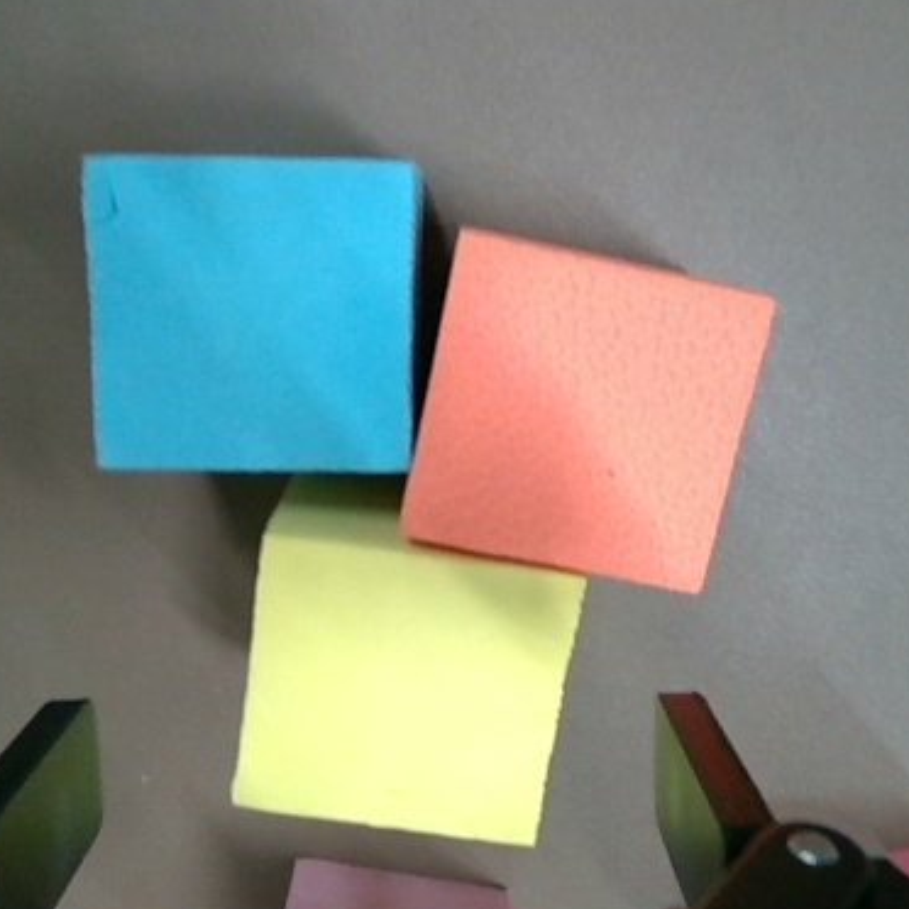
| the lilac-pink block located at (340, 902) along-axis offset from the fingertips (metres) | 0.081 |
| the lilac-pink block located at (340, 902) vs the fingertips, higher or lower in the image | lower |
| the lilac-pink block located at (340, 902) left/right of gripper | left |
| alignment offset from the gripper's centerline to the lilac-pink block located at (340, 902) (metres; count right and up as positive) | (-0.016, -0.097) |
